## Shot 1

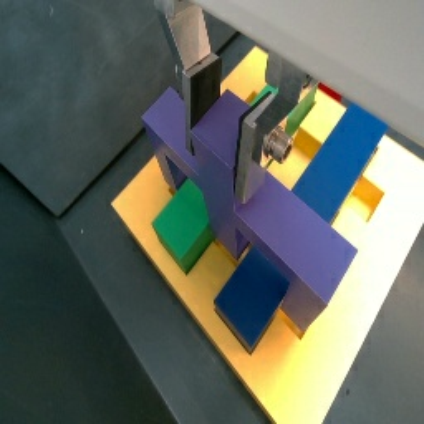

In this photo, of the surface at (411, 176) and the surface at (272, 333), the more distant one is the surface at (411, 176).
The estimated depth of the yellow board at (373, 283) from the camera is 21 centimeters.
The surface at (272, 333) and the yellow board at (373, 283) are 9 centimeters apart.
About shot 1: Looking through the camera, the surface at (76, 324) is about 23 centimeters away.
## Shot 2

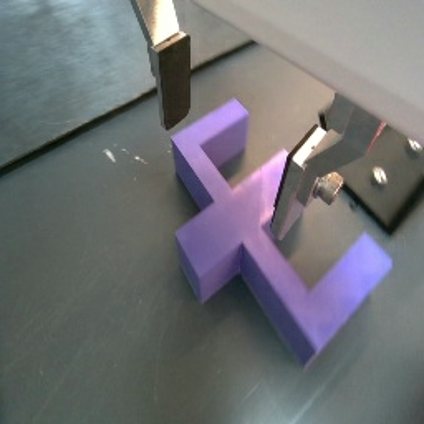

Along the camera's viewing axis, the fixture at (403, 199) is 21 centimeters out.
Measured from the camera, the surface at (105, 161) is 25 centimeters away.
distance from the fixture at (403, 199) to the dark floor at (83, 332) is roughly 25 centimeters
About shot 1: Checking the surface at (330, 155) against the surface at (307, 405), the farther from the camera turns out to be the surface at (330, 155).
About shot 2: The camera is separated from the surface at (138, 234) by 21 centimeters.
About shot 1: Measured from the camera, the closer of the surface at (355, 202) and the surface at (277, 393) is the surface at (277, 393).
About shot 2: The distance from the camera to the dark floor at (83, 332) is 17 centimeters.
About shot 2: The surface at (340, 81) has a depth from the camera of 6 centimeters.
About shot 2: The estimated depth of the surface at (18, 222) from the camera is 22 centimeters.
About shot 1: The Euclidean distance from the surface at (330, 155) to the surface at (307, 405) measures 15 centimeters.
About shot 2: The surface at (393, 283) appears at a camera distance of 18 centimeters.
